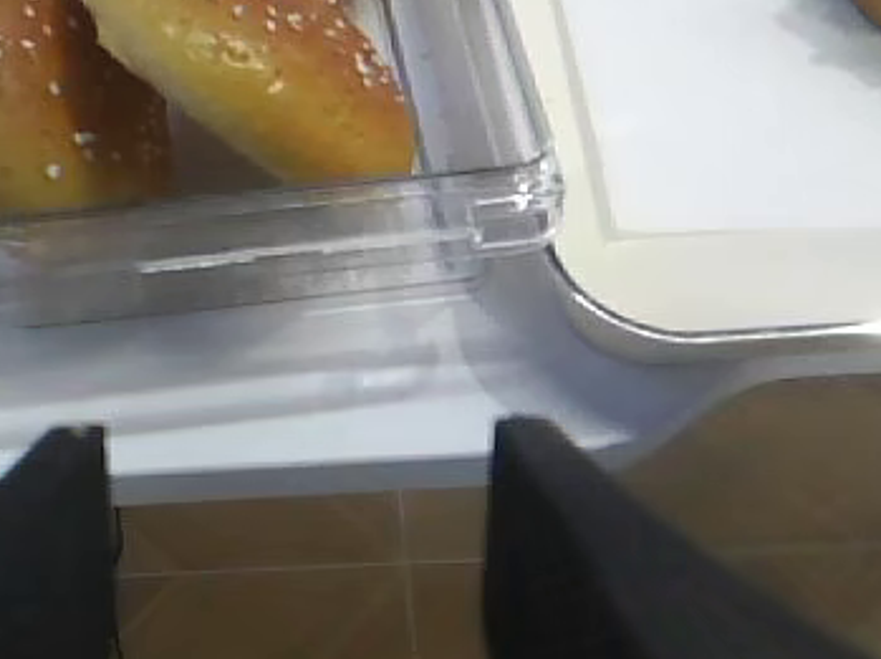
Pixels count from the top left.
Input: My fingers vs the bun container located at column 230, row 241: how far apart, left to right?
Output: Left 11 mm.
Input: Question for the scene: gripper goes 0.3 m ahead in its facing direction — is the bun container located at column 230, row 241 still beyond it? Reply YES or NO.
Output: NO.
